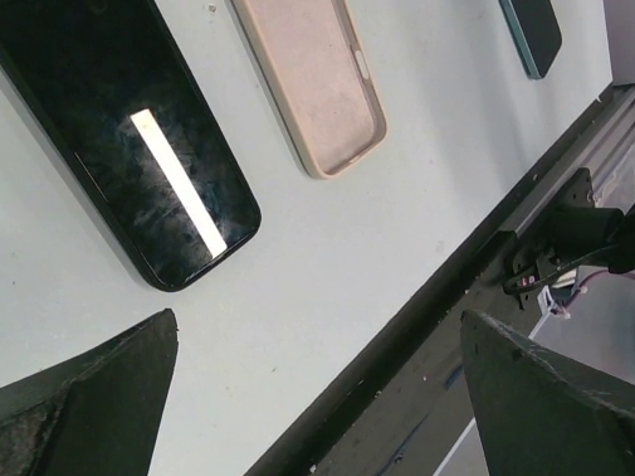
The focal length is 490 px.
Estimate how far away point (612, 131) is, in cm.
63.8
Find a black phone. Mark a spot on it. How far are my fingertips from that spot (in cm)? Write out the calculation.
Where the fingertips would meet: pixel (316, 323), depth ≈ 14.9 cm
Black phone: pixel (79, 37), depth ≈ 21.6 cm
Ahead = object depth - fingertip depth = 21.6 - 14.9 = 6.7 cm
Right of the fingertips ≈ -10.6 cm
Down from the fingertips ≈ -11.8 cm
Straight-line distance = sqrt(ahead^2 + right^2 + down^2) = sqrt(6.7^2 + (-10.6)^2 + (-11.8)^2) = 17.2 cm
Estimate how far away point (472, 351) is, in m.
0.136
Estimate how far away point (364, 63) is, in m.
0.335
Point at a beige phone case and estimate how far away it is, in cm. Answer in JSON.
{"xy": [288, 1], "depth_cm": 29.4}
